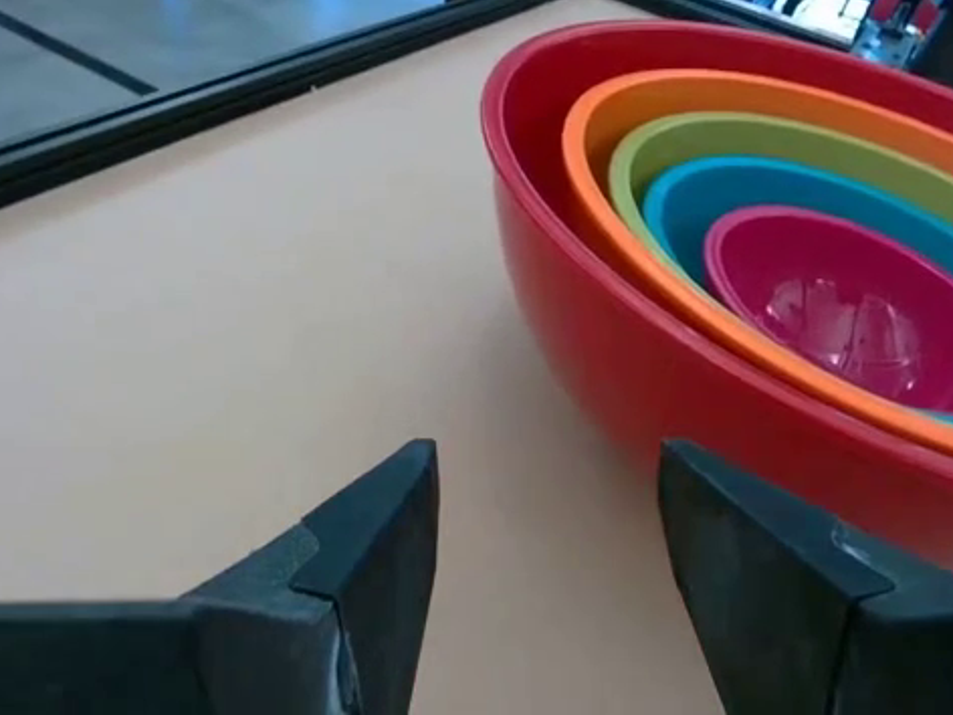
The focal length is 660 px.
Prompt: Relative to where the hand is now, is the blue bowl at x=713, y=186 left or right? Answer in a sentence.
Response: The lateral correction needed for the blue bowl at x=713, y=186 is to the right.

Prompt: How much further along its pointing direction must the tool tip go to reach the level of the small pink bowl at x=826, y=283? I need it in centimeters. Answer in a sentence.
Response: The along-axis distance from the fingertips to the small pink bowl at x=826, y=283 works out to 17.3 cm.

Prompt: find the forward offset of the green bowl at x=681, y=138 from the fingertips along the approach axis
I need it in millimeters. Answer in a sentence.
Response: The forward distance from the fingertips along the gripper's pointing direction to the green bowl at x=681, y=138 is 195 mm.

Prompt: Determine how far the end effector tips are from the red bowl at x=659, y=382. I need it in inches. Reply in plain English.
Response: Straight-line range from the fingertips to the red bowl at x=659, y=382: 2.0 in.

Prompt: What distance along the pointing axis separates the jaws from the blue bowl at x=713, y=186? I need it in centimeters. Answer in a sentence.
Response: Looking down the gripper's axis, the fingertips are behind the blue bowl at x=713, y=186 by 18.5 cm.

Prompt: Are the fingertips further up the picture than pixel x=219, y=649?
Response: Yes.

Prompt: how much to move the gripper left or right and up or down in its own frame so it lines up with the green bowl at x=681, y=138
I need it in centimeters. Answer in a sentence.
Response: In the tool frame, pointing the fingers straight at the green bowl at x=681, y=138 calls for a shift of 7.1 cm to the right and 4.8 cm up.

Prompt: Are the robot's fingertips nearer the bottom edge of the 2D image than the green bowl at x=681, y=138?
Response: Yes.

